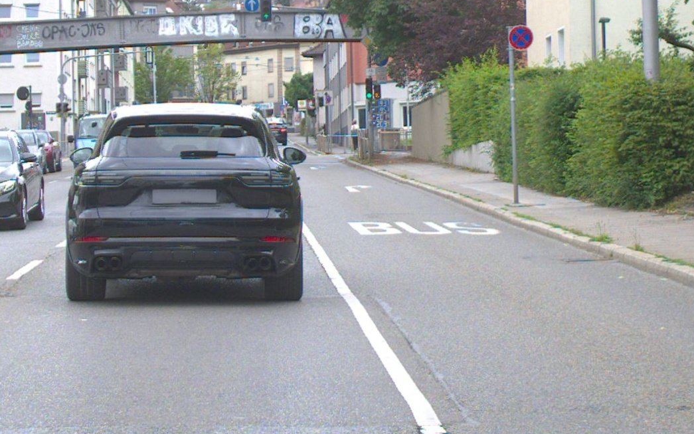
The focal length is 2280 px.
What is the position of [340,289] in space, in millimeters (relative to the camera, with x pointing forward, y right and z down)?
(20506, -63, 645)

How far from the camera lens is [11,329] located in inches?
646

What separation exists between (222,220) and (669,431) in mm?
6949

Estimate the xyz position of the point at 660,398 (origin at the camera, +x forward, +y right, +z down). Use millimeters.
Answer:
(12475, 1701, 979)

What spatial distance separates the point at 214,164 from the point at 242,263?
796 millimetres

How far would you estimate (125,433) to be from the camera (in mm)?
11319

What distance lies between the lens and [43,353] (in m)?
14.9

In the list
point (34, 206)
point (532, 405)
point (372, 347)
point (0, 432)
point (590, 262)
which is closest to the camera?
point (0, 432)

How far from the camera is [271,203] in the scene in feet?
58.5

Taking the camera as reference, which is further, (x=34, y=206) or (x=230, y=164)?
(x=34, y=206)

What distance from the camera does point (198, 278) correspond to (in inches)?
706

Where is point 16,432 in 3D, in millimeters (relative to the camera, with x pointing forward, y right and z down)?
(11466, -1666, 1080)

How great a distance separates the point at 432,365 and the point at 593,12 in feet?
148

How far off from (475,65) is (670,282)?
4715 centimetres

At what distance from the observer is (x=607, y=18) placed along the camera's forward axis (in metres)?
58.6

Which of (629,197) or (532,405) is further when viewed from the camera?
(629,197)

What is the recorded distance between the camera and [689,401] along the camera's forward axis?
40.6ft

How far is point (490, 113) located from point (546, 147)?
1759 centimetres

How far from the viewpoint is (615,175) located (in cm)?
3575

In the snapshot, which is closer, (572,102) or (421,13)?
(572,102)

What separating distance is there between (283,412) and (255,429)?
0.52 metres

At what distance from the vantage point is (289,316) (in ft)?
58.6

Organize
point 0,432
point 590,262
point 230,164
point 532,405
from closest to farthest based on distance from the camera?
point 0,432 → point 532,405 → point 230,164 → point 590,262
